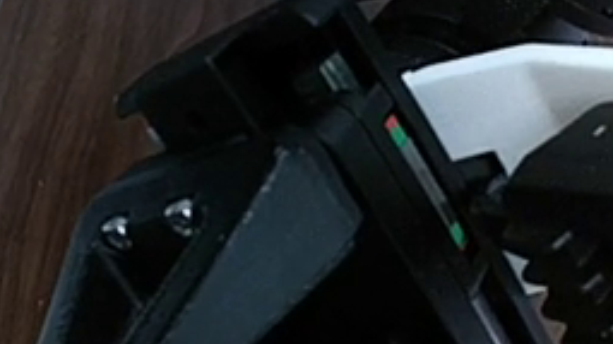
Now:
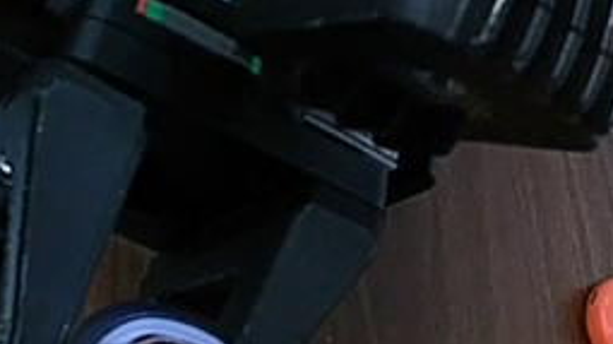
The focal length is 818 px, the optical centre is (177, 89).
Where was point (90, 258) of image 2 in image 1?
moved
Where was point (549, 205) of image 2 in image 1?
out of view
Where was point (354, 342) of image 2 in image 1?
out of view
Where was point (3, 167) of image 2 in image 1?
moved
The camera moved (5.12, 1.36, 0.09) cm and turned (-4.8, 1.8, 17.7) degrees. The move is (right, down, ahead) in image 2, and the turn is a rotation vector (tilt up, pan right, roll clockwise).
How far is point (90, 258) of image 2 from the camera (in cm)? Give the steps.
Match in image 1: it moved, so can't triangulate
Estimated depth ≈ 13.1 cm
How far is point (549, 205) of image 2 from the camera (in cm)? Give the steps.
Match in image 1: out of view, so can't triangulate
Estimated depth ≈ 43.6 cm
